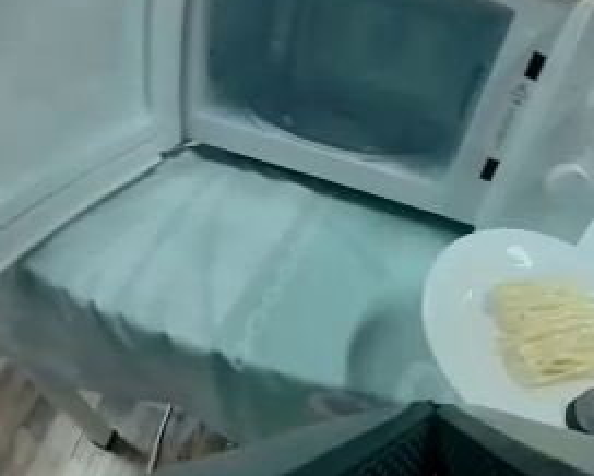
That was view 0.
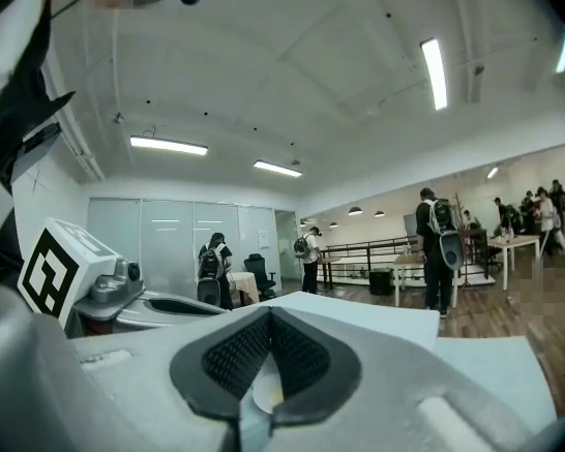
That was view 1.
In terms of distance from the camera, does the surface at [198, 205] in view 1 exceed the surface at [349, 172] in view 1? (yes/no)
no
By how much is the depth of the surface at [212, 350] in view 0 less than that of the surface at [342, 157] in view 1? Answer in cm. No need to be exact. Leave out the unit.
357
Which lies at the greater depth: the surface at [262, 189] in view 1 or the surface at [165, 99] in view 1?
surface at [262, 189] in view 1
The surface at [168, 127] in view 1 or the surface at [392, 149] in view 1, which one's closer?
surface at [168, 127] in view 1
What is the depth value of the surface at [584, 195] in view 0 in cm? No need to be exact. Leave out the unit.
21
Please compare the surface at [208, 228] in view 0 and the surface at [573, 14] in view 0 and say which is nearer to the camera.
surface at [573, 14] in view 0
